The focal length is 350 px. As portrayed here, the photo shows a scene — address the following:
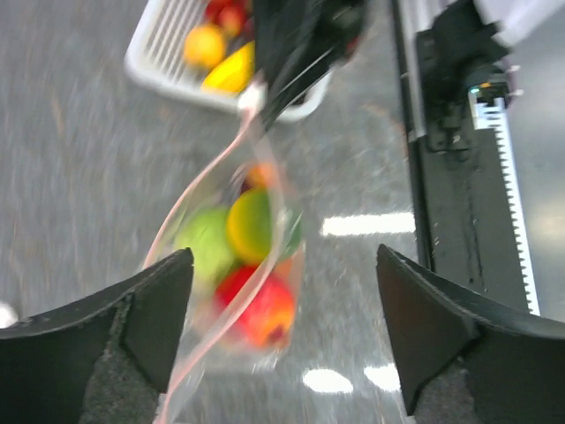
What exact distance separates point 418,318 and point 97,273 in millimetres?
506

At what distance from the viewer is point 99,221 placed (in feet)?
1.683

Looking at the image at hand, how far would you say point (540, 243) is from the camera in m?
0.468

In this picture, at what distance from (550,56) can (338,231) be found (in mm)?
428

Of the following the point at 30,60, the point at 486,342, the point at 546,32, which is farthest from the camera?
the point at 30,60

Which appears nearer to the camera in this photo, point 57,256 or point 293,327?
point 293,327

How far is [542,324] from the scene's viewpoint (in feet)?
0.263

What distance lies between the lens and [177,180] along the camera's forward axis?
0.519m

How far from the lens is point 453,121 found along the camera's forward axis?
49.9cm

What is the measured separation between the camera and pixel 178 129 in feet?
1.762

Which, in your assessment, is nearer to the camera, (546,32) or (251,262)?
(251,262)

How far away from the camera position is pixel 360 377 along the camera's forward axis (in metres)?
0.445

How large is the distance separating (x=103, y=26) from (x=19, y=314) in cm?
48.2

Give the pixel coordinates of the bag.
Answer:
(251, 295)

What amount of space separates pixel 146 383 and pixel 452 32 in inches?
18.03

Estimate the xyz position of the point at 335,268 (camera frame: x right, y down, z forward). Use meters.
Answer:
(0.065, 0.077, 0.477)

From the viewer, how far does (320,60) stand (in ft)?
0.787

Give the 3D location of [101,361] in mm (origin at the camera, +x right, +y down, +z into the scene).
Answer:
(-42, 33, 77)
